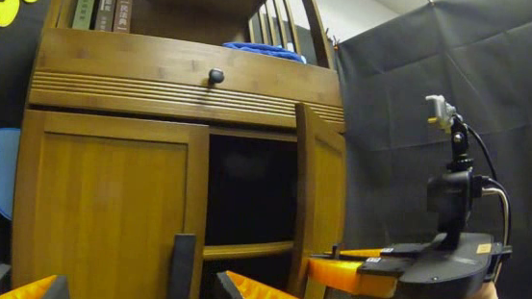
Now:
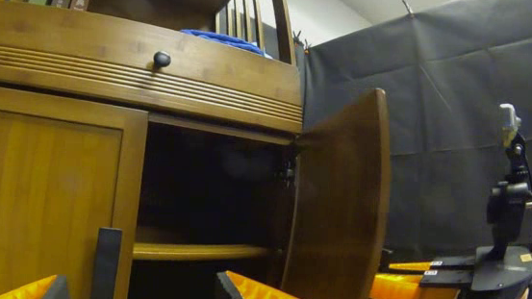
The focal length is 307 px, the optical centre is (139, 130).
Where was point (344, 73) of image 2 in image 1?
[375, 66]
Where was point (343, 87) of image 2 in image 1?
[376, 81]
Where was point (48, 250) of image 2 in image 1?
[127, 259]
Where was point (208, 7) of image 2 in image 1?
[241, 15]
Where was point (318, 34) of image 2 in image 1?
[346, 29]
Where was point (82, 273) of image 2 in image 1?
[158, 277]
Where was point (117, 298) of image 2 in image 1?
[191, 298]
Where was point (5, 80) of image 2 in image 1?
[74, 106]
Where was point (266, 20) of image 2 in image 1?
[300, 23]
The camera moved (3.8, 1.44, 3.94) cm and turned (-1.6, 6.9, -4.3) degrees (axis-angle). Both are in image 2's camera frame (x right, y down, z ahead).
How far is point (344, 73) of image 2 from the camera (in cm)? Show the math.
Match in image 1: (375, 66)
Lens distortion: too large to triangulate
Depth by eye ≈ 112.1 cm
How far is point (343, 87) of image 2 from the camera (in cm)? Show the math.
Match in image 1: (376, 81)
Lens distortion: too large to triangulate
Depth by eye ≈ 110.4 cm
